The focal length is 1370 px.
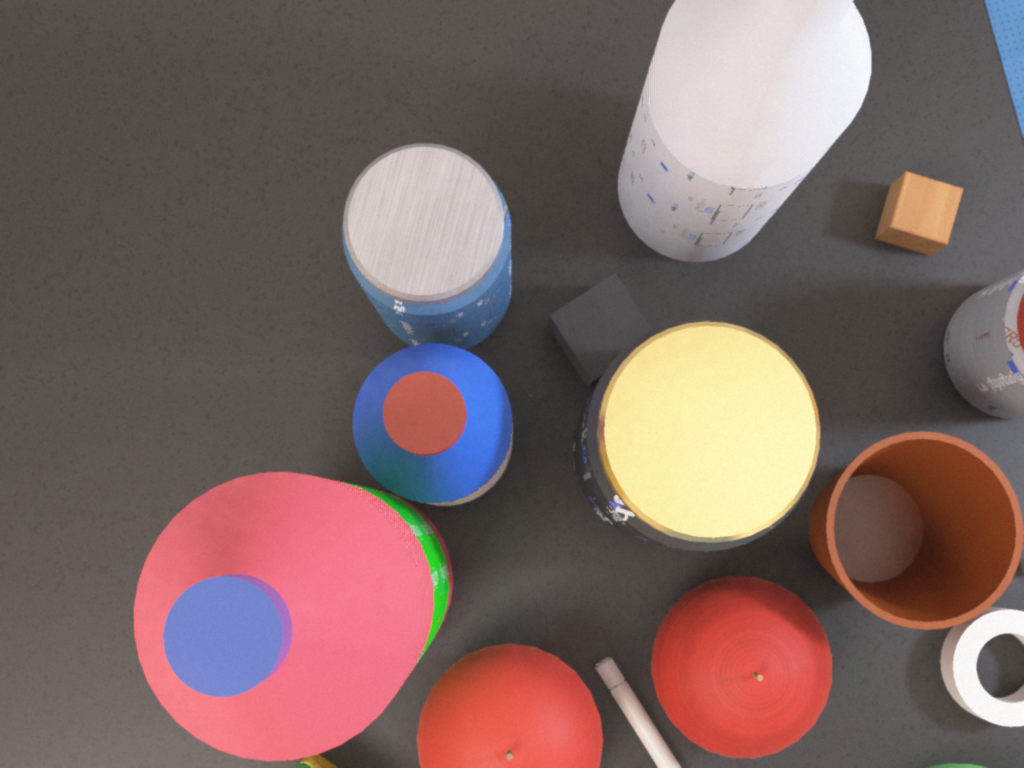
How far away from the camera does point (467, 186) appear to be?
52.1 cm

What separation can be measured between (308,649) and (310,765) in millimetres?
265

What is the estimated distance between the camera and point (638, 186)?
1.984 feet

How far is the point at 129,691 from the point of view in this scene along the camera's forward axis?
0.649 meters

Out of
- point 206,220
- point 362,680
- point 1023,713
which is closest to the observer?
point 362,680

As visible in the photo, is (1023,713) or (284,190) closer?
(1023,713)

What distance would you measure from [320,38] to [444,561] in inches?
10.59

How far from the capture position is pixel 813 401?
1.681ft

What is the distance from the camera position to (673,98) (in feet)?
1.583

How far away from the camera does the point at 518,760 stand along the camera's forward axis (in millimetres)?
571

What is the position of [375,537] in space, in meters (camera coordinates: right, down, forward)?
(-0.041, 0.046, 0.416)

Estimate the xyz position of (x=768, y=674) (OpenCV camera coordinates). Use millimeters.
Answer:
(108, 122, 577)

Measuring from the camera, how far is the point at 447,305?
0.534m

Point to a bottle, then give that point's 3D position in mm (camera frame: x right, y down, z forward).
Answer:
(434,425), at (-28, 15, 496)

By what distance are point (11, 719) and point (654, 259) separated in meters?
0.377

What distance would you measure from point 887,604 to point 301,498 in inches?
11.58

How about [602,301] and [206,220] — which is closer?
[602,301]

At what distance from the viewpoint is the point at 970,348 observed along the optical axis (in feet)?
2.036
